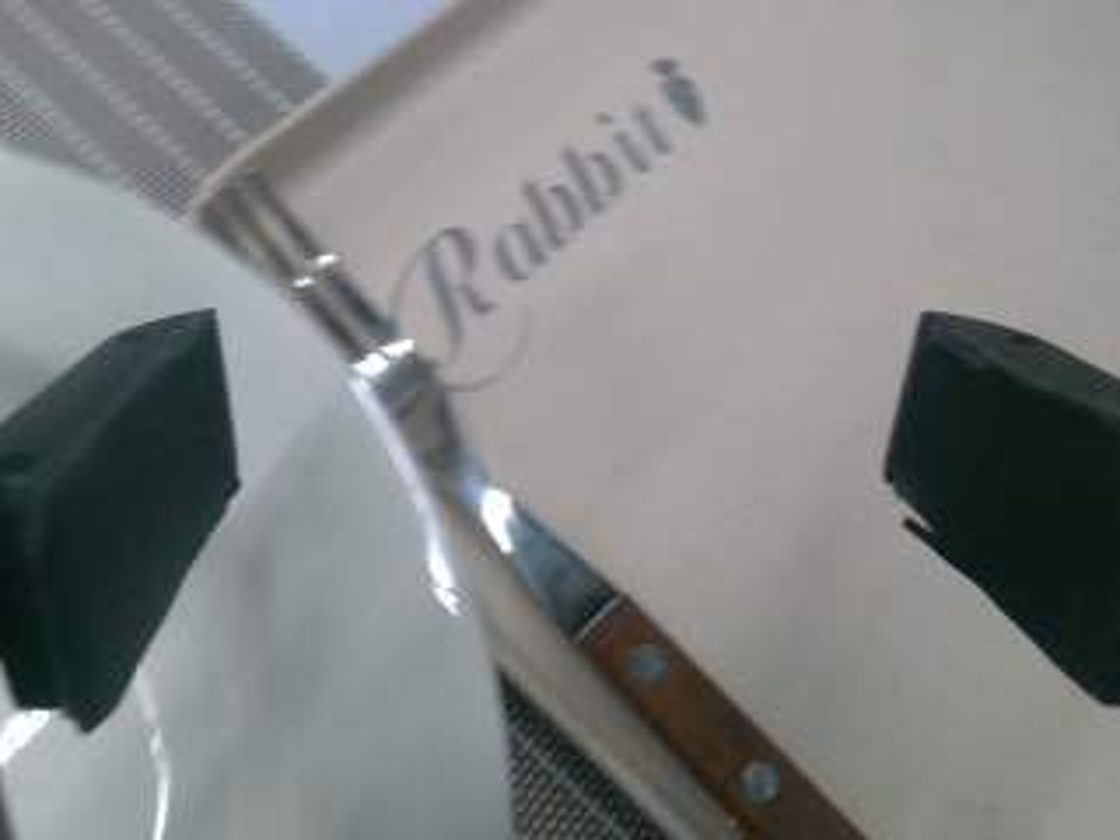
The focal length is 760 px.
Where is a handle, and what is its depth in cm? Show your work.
Pixel: (775, 789)
Opposite edges: (688, 768), (743, 714)
Apparent size = √((743 - 688)² + (768 - 714)²) = 77 px
Physical size ≈ 1.3 cm
Depth = focal length · physical size / apparent size = 760 · 1.3 / 77 = 12.8 cm
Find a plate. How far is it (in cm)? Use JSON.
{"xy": [306, 722], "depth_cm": 11.0}
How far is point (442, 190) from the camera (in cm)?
16.8
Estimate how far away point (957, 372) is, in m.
0.083
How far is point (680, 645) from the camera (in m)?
0.144
